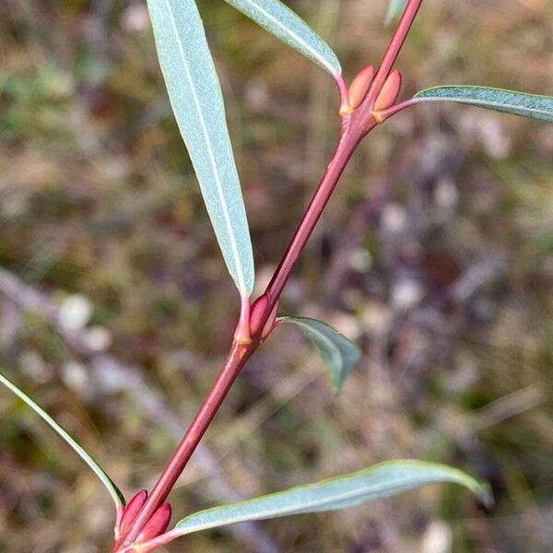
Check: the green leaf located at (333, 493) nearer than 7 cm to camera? Nope.
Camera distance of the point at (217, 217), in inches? 6 in.
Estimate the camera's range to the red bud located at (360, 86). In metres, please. 0.15 m.
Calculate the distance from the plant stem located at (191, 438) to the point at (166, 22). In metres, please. 0.06 m.
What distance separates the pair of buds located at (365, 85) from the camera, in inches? 6 in.
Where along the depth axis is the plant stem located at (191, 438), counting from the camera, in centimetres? 15 cm.
